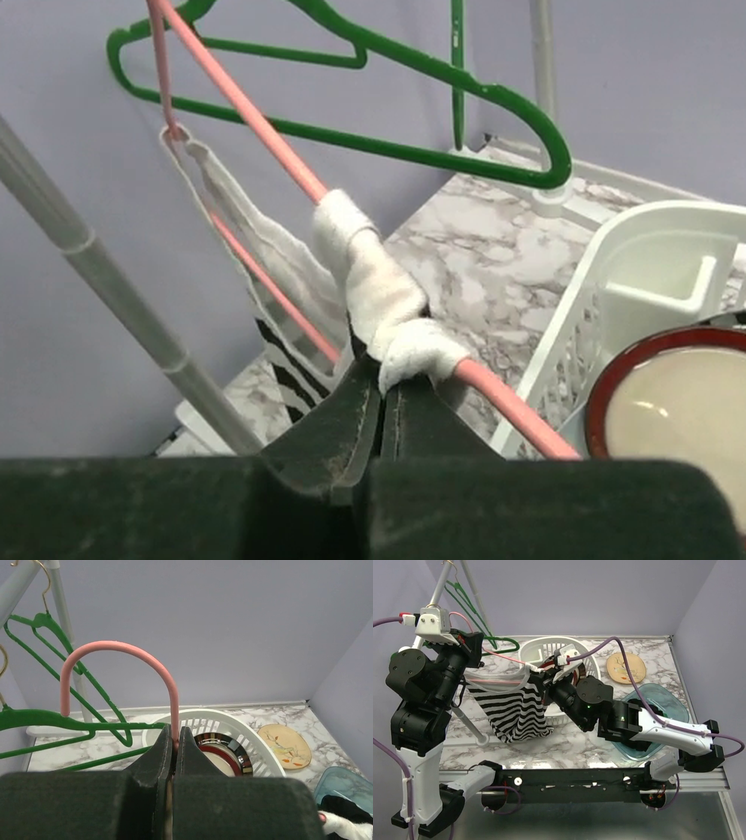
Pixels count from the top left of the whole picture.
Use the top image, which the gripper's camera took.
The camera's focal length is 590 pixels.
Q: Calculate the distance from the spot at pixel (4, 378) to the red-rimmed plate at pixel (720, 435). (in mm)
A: around 651 millimetres
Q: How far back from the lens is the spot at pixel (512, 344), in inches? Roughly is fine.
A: around 27 inches
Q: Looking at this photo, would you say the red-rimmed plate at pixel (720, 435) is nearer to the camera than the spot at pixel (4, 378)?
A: yes
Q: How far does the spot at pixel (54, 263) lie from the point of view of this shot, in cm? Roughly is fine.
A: around 57 centimetres
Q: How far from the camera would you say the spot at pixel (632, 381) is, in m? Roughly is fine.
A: around 0.52 metres
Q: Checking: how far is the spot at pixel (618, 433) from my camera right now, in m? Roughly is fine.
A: around 0.50 metres
